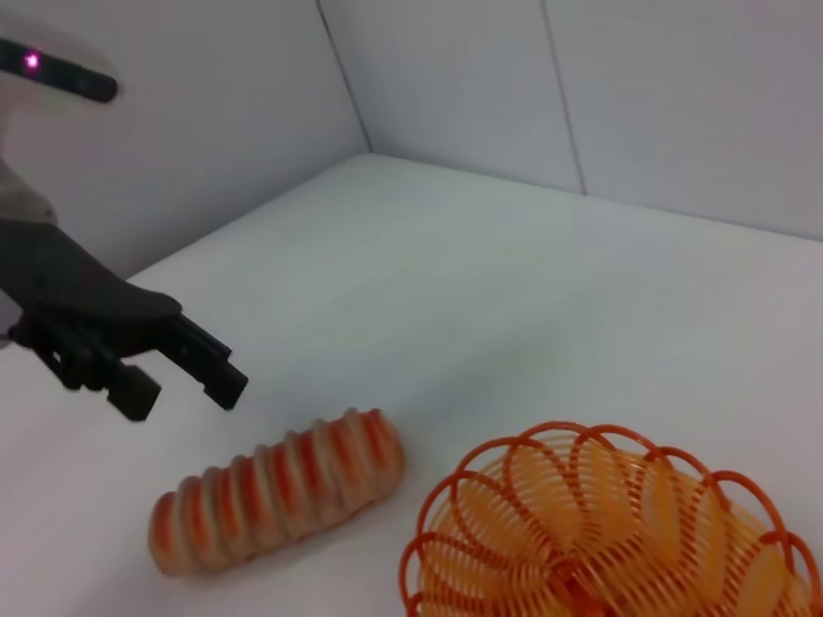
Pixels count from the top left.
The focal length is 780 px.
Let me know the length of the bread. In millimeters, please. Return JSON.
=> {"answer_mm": 141}
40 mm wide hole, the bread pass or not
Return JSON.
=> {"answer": false}
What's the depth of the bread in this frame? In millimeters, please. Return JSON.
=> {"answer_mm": 405}
